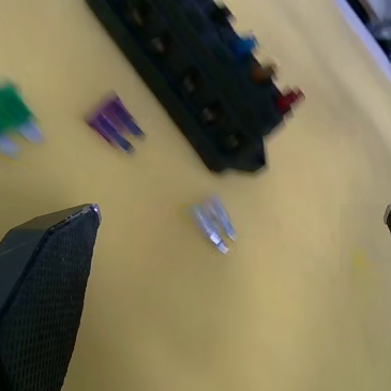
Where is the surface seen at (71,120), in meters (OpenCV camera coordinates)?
(-0.041, -0.025, 0.141)

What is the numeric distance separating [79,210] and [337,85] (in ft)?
1.035

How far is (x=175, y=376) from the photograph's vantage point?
117 mm

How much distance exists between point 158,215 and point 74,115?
0.146ft

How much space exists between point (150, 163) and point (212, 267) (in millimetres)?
45

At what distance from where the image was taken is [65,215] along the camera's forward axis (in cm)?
8.7

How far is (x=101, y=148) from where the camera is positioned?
0.144 m

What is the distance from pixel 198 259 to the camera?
149 mm

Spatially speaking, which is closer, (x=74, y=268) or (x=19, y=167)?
(x=74, y=268)

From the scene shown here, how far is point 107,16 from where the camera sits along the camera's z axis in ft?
0.567

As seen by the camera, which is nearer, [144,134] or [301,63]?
[144,134]

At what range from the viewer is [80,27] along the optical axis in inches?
6.68

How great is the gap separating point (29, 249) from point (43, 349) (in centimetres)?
1.7

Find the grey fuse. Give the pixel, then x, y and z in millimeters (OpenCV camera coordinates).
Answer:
(215,223), at (8, 11, 164)

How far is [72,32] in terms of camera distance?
0.165m

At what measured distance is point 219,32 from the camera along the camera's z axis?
176 mm

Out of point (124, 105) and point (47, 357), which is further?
point (124, 105)

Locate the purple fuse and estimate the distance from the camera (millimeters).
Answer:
(115, 120), 152 millimeters

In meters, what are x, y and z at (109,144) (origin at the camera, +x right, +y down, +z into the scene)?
(-0.030, -0.018, 0.148)
